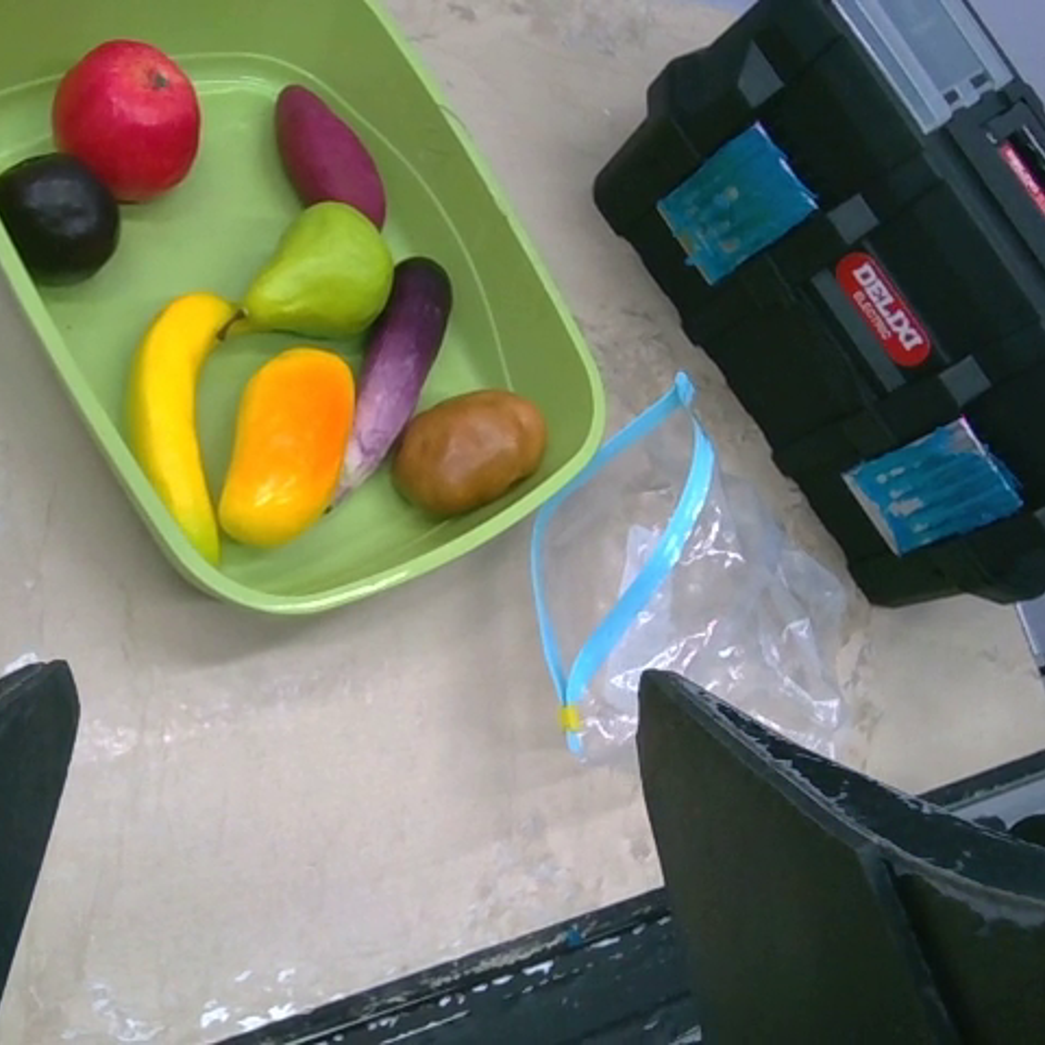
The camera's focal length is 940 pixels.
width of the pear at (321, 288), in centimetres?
6.4 centimetres
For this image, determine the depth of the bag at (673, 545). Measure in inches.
Looks like 18.4 inches.
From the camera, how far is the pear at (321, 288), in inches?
19.5 inches from the camera.
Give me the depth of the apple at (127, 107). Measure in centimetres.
Close to 46.9 centimetres.
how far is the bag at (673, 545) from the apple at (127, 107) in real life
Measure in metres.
Straight line: 0.351 metres.
